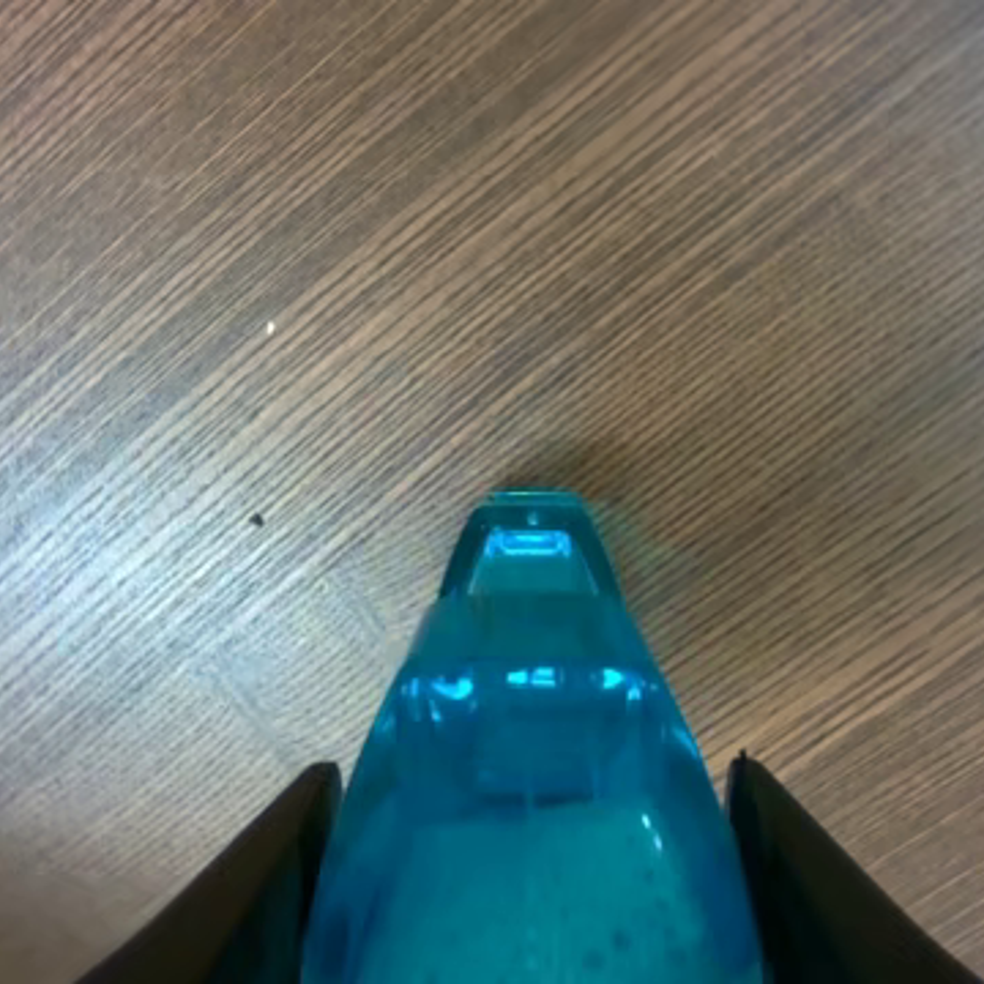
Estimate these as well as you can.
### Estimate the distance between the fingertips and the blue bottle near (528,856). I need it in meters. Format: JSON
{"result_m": 0.02}

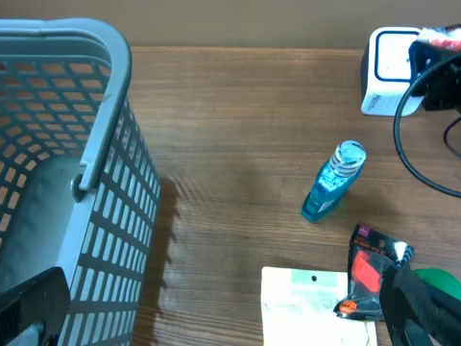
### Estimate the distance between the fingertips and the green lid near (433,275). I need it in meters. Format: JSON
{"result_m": 0.36}

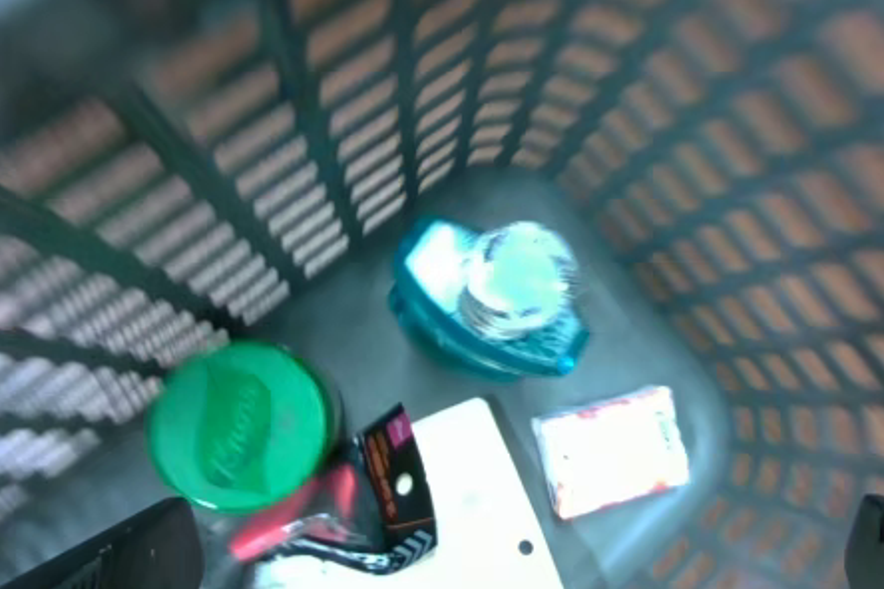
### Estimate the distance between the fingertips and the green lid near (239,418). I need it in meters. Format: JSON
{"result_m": 0.19}

